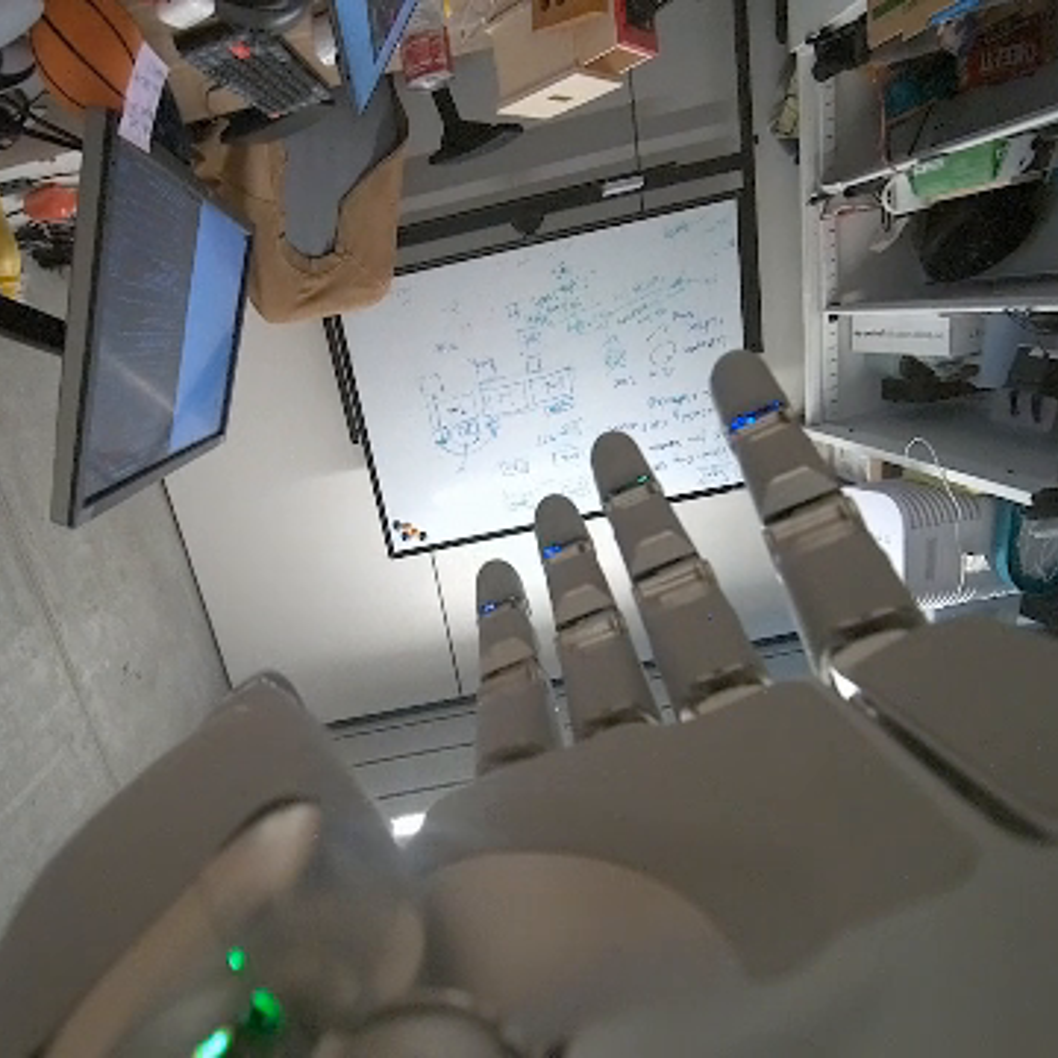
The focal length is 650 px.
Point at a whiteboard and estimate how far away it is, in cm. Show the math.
Position in the image: (530, 348)
Endpoints: (362, 420), (742, 339)
Apparent size = √((742 - 362)² + (420 - 339)²) = 389 px
Physical size ≈ 114.5 cm
Distance = focal length · physical size / apparent size = 650 · 114.5 / 389 = 191.3 cm
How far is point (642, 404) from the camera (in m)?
1.969
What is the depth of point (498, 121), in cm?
163.5
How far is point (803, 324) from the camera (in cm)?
195.6
